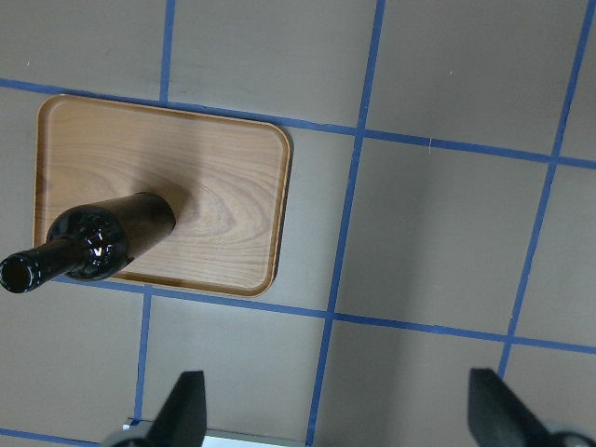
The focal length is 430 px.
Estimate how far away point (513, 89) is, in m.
0.52
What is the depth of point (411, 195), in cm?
54.0
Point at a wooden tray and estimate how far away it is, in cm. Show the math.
Position in the image: (220, 169)
Edges: (36, 178), (282, 214)
Apparent size = √((282 − 36)² + (214 − 178)²) = 249 px
Real size ≈ 31.2 cm
Depth = focal length × real size ÷ apparent size = 430 × 31.2 ÷ 249 = 53.9 cm
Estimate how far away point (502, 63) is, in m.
0.51
